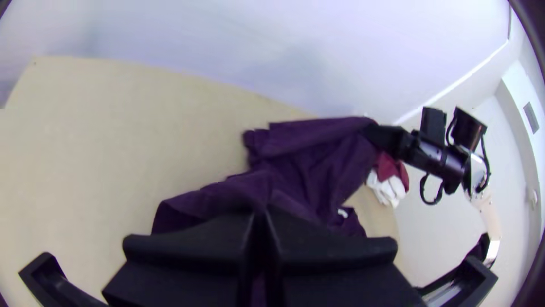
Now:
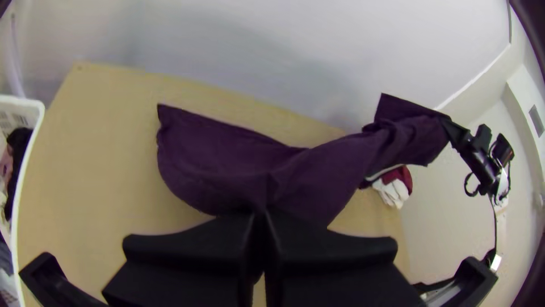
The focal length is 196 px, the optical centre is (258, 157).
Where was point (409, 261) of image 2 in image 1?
[407, 261]
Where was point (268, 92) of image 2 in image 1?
[248, 78]
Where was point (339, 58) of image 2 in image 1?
[332, 40]
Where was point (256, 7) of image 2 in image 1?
out of view
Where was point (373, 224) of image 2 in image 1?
[368, 227]
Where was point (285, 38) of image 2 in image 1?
[269, 13]
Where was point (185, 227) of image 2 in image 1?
hidden
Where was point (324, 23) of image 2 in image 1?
out of view
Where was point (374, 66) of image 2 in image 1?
[372, 50]
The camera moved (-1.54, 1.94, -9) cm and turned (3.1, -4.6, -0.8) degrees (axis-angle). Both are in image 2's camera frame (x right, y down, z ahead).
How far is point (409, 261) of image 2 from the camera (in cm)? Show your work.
In image 1: (407, 261)
Lens distortion: too large to triangulate
Depth ≈ 59.8 cm
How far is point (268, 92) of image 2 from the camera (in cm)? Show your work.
In image 1: (248, 78)
Lens distortion: small
With the camera's turn undone = (248, 78) rotated by (-3.1, 4.6, 0.8) degrees = (265, 90)
Shift in x = 265 - 268 = -3 px, too small to triangulate
Depth ≈ 61.5 cm
